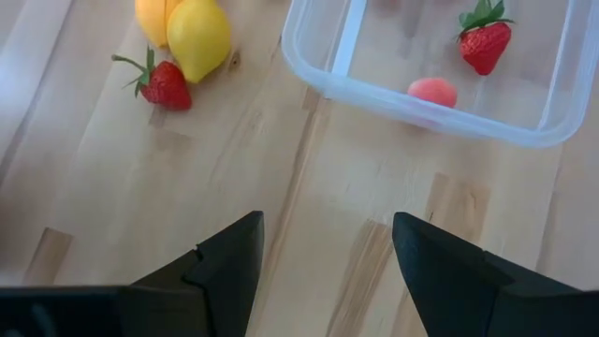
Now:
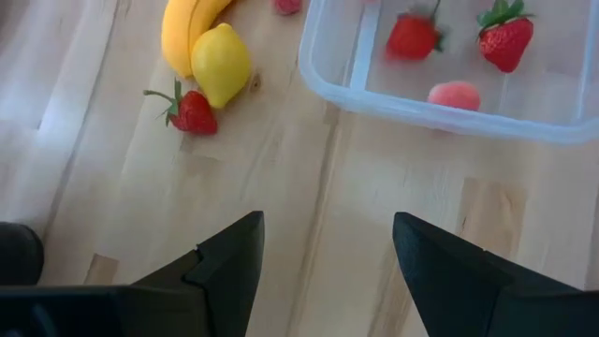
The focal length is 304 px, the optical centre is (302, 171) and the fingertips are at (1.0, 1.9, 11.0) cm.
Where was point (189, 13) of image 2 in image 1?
out of view
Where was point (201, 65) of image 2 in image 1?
[178, 35]
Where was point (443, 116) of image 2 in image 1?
[422, 111]
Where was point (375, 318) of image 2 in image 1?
[338, 306]
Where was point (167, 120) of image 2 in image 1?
[136, 90]
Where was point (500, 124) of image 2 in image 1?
[475, 124]
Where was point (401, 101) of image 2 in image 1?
[384, 92]
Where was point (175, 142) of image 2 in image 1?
[144, 114]
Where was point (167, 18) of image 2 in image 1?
out of view
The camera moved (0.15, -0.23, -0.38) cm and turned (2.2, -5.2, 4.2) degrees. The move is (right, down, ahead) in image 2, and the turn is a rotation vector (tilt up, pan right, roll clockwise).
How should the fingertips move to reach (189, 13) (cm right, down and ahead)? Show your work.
In image 1: out of view, so can't triangulate
Depth by eye ~ 23.2 cm
Right of the camera ~ -8.7 cm
Down from the camera ~ -12.2 cm
Offset = (right, down, depth) - fingertips = (-8.7, -12.2, 23.2) - (1.0, 1.9, 11.0) = (-9.7, -14.1, 12.2) cm
Would closing now pinch that exact spot? no
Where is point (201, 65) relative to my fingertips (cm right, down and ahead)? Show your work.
In image 1: (178, 35)
Lens distortion: small
Without the rotation = (178, 35) rotated by (-2.2, 5.2, -4.2) degrees = (202, 61)
Disparity in y = 61 - 65 = -4 px, too small to triangulate
Depth by eye ~ 21.8 cm
Right of the camera = (x - centre x) * depth / focal length = (201 - 302) * 21.8 / 304 = -7.2 cm
Down from the camera = (y - centre y) * depth / focal length = (65 - 171) * 21.8 / 304 = -7.6 cm
Offset = (right, down, depth) - fingertips = (-7.2, -7.6, 21.8) - (1.0, 1.9, 11.0) = (-8.2, -9.5, 10.8) cm
Would closing now pinch that exact spot? no
